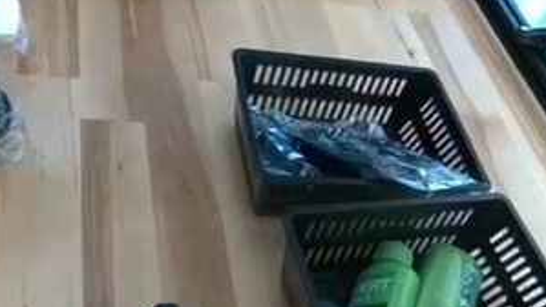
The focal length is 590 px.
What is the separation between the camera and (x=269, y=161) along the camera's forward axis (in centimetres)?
35.8

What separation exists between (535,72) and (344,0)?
186 mm

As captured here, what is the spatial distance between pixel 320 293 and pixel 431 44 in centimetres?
31.5

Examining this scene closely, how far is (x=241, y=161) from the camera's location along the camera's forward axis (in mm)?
411

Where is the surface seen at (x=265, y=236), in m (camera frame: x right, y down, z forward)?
(-0.005, 0.053, 0.376)

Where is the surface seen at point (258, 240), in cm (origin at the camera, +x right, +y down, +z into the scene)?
(-1.0, 5.5, 37.2)

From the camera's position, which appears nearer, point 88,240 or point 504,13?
point 88,240

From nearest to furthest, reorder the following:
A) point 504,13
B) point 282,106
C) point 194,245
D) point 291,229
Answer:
1. point 291,229
2. point 194,245
3. point 282,106
4. point 504,13

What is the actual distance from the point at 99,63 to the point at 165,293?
0.195 metres

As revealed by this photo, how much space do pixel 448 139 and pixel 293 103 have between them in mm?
109

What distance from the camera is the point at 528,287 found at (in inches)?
14.27

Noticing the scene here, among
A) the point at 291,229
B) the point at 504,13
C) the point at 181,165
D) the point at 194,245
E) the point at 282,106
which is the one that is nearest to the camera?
the point at 291,229

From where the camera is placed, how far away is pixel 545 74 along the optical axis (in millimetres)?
579

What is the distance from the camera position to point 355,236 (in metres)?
0.356

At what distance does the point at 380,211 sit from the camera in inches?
13.73

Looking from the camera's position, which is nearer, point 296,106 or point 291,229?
point 291,229

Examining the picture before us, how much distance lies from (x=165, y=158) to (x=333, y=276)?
13.4 cm

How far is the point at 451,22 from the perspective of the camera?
2.038ft

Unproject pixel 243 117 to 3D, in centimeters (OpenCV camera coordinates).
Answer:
(-1.9, -2.1, 37.2)

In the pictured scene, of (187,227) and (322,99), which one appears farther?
(322,99)

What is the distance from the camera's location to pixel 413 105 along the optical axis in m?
0.462

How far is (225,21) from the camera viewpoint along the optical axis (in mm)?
516

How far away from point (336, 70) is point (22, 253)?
0.247 meters
